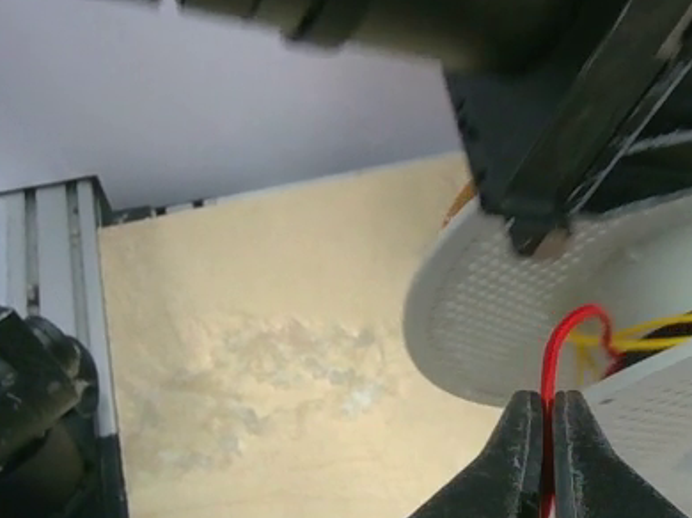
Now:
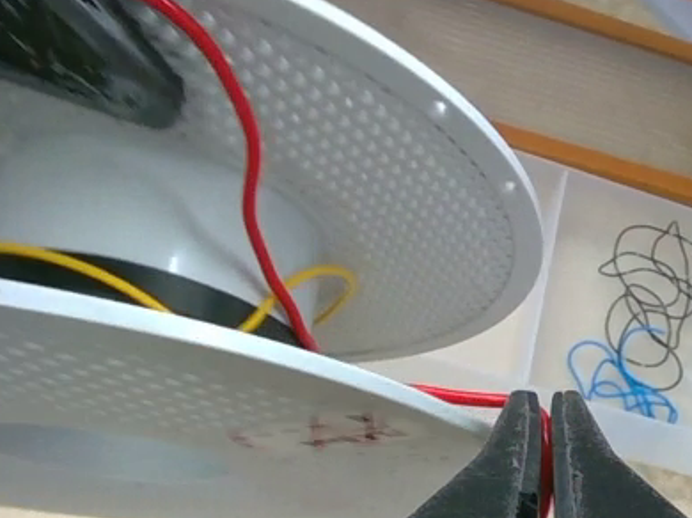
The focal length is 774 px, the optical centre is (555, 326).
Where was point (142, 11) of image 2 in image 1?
moved
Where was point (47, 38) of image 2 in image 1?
moved
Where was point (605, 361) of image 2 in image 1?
out of view
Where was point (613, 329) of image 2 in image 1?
out of view
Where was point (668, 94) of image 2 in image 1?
out of view
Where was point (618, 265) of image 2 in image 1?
out of view
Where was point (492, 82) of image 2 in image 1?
out of view
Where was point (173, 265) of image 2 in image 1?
out of view
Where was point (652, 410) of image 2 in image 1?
out of view
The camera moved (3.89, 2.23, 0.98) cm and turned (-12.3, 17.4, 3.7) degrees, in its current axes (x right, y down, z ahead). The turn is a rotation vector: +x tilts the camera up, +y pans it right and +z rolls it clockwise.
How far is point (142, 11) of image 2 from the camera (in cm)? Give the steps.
Same point in image 1: it moved, so can't triangulate
Depth by eye ≈ 13.2 cm
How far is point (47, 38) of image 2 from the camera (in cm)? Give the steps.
Same point in image 1: it moved, so can't triangulate
Depth by eye ≈ 12.7 cm
